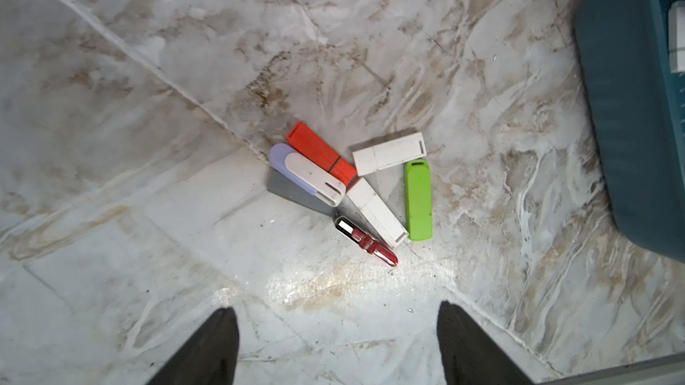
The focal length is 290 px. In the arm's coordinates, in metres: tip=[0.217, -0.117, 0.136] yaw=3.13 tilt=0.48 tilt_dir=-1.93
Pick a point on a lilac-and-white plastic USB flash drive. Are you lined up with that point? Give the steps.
Lilac-and-white plastic USB flash drive: at (289, 162)
Spot straight below the gripper: (310, 220)
Error right in the image ≈ -0.015 m
Error up in the image ≈ 0.041 m
Image right, in the arm's axes = (cos(yaw), sin(yaw)) = (cos(3.13), sin(3.13)) = (-1.000, 0.012)
Image up, in the arm's axes = (-sin(yaw), cos(yaw)) = (-0.012, -1.000)
Move = error right * image right + error up * image up = -0.015 * (-1.000, 0.012) + 0.041 * (-0.012, -1.000) = (0.015, -0.041) m
Goal = tip + move = (0.217, -0.117) + (0.015, -0.041) = (0.232, -0.158) m
Distance to move = sqrt(0.015^2 + (-0.041)^2) = 0.044 m
Lined up (within 0.02 m)? 0.044 >= 0.02, so no
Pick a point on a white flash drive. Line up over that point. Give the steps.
White flash drive: at (400, 150)
Spot straight below the gripper: (310, 220)
Error right in the image ≈ 0.066 m
Error up in the image ≈ 0.049 m
Image right, in the arm's axes = (cos(yaw), sin(yaw)) = (cos(3.13), sin(3.13)) = (-1.000, 0.012)
Image up, in the arm's axes = (-sin(yaw), cos(yaw)) = (-0.012, -1.000)
Move = error right * image right + error up * image up = 0.066 * (-1.000, 0.012) + 0.049 * (-0.012, -1.000) = (-0.067, -0.048) m
Goal = tip + move = (0.217, -0.117) + (-0.067, -0.048) = (0.150, -0.165) m
Distance to move = sqrt((-0.067)^2 + (-0.048)^2) = 0.082 m
Lined up already (within 0.02 m)? 0.082 >= 0.02, so no
